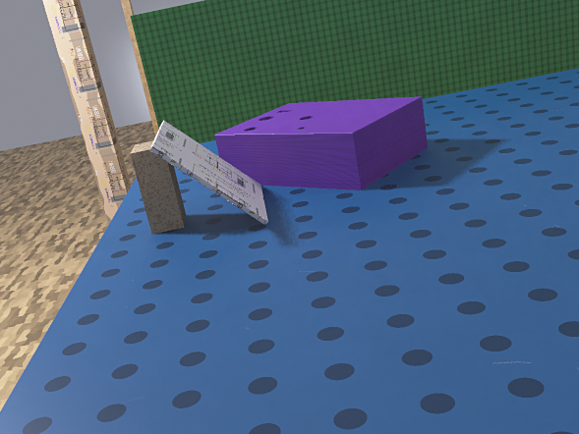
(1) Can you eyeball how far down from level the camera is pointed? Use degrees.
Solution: 19°
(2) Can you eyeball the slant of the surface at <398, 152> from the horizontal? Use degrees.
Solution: 90°
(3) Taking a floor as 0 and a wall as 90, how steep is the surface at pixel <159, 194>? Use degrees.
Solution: 90°
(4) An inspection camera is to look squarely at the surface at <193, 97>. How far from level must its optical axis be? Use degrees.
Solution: 0°
